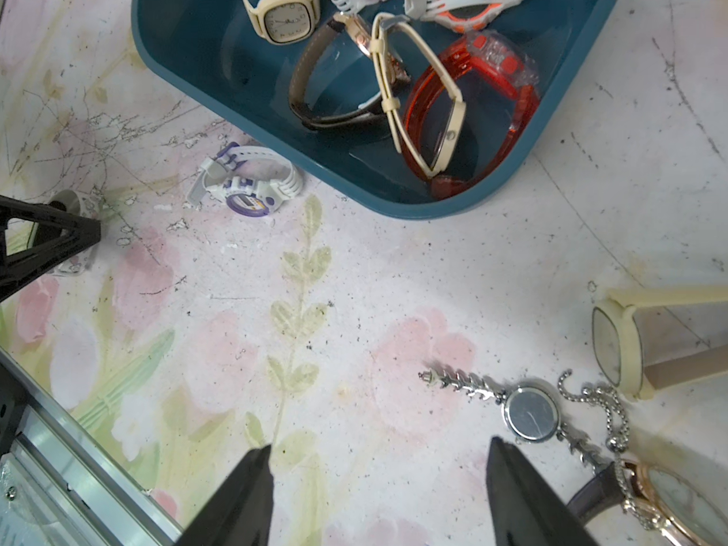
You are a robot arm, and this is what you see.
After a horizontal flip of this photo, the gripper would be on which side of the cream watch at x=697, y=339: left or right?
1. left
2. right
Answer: 2
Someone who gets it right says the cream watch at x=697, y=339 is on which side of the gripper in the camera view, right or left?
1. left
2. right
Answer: 2
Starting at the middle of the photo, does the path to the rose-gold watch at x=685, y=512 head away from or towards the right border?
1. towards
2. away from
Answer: 1
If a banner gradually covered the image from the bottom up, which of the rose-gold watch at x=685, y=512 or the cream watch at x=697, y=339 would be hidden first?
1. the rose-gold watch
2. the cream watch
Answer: 1
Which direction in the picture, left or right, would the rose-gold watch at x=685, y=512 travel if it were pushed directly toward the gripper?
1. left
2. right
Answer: 1
